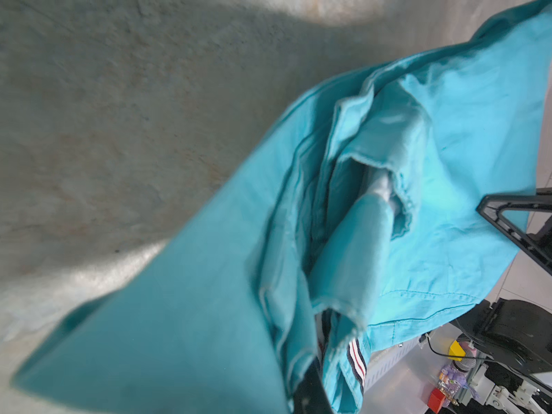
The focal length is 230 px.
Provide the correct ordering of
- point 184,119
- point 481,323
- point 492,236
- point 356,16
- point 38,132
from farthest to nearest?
point 481,323
point 492,236
point 356,16
point 184,119
point 38,132

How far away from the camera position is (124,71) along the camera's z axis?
9.8cm

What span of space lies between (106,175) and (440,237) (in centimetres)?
23.7

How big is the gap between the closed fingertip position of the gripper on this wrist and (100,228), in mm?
95

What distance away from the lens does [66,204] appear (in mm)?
100

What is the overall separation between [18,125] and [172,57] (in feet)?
0.193

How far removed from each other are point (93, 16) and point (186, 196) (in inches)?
2.83

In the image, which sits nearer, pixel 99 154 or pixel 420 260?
pixel 99 154

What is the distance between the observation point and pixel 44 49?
3.36 inches

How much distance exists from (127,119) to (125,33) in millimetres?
30

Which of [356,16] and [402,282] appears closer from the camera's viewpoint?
[356,16]

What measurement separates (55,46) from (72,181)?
1.77 inches

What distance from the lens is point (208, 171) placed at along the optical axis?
0.413 ft

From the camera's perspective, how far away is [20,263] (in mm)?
98

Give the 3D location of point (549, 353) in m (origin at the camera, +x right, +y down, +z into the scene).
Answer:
(0.366, 0.183, 0.282)

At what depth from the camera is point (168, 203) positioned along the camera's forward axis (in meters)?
0.120

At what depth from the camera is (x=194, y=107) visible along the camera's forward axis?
11.4cm

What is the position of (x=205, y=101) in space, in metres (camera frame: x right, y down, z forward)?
(-0.034, -0.048, 0.116)

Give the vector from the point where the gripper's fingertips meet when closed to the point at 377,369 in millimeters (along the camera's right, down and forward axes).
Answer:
(149, 181, 247)

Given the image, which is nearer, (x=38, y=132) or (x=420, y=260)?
(x=38, y=132)

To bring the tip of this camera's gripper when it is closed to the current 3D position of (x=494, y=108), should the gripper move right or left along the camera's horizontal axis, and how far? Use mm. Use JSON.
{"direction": "right", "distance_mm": 134}

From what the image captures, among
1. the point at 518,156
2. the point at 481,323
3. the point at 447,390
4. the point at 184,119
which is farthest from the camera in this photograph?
the point at 447,390

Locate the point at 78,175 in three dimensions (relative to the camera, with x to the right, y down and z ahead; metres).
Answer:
(-0.080, -0.012, 0.099)

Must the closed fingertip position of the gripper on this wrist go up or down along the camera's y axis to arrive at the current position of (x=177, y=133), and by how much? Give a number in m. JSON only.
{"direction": "up", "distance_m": 0.084}

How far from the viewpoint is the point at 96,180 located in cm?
10.3

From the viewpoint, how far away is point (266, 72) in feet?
0.411

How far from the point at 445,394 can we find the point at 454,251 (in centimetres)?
71.2
